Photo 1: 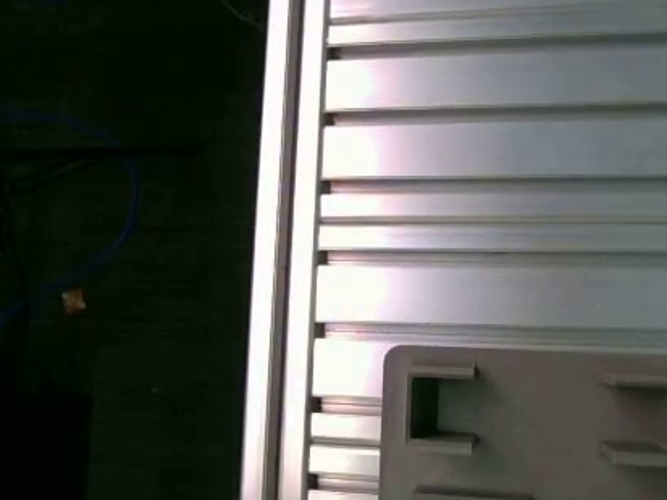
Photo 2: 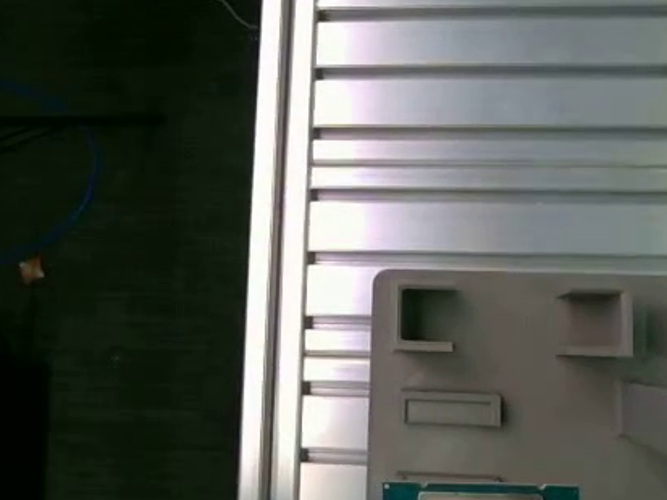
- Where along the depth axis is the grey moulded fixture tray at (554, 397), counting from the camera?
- 0.37m, roughly.
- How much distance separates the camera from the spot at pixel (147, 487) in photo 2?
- Its depth is about 1.41m.
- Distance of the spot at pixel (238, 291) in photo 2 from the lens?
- Roughly 1.42m from the viewpoint.
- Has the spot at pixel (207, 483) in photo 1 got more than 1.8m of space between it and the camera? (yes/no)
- no
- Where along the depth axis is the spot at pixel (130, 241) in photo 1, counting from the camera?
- Roughly 1.34m.
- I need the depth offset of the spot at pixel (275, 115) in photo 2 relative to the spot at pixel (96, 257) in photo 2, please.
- Roughly -1.06m.
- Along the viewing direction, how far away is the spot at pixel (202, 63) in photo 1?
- The depth is 1.37m.
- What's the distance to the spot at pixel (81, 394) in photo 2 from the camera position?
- I'd say 1.45m.
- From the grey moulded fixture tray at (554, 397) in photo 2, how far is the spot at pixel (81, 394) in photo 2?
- I'd say 1.30m.
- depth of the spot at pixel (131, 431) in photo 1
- 1.30m, roughly.
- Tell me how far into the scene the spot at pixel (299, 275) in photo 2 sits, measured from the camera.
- The spot at pixel (299, 275) in photo 2 sits about 0.39m away.
